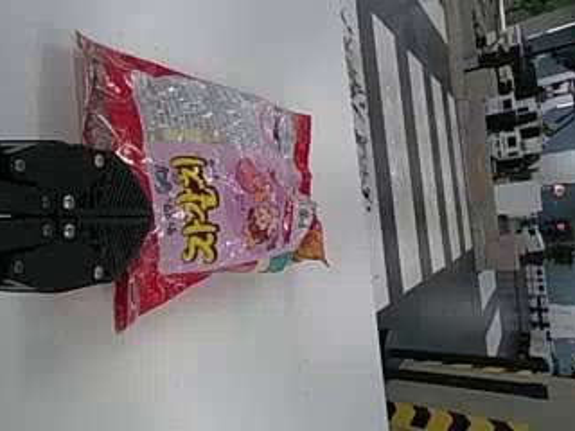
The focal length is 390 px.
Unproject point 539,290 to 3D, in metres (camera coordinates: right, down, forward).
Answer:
(8.325, 2.470, 13.245)

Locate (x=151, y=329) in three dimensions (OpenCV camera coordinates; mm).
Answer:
(-98, 82, 275)

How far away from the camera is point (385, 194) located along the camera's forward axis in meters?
2.957

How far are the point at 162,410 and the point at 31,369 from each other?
10.0 centimetres

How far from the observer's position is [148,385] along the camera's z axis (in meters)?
0.267

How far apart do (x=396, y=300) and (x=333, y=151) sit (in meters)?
2.610

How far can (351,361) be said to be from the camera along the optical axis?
20.33 inches

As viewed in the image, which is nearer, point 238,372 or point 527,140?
point 238,372

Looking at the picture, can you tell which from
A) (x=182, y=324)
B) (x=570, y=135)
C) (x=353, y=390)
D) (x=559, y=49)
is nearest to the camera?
(x=182, y=324)

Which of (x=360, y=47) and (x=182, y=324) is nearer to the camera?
(x=182, y=324)

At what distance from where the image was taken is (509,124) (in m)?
8.158

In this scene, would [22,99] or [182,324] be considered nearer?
[22,99]

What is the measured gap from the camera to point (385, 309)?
272.9 cm

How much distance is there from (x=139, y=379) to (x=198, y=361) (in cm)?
5.3

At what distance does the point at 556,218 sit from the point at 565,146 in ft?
7.499

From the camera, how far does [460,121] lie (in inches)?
239.64

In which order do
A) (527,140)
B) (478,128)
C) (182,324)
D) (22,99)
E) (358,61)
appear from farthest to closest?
1. (527,140)
2. (478,128)
3. (358,61)
4. (182,324)
5. (22,99)

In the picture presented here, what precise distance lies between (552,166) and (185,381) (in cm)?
1530.6

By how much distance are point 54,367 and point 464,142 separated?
6656 millimetres

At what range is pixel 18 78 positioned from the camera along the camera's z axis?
0.223m

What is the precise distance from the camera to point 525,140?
8.480 m

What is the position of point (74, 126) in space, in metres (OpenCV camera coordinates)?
(-0.141, -0.059, 0.250)

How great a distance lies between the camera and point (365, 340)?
561 mm
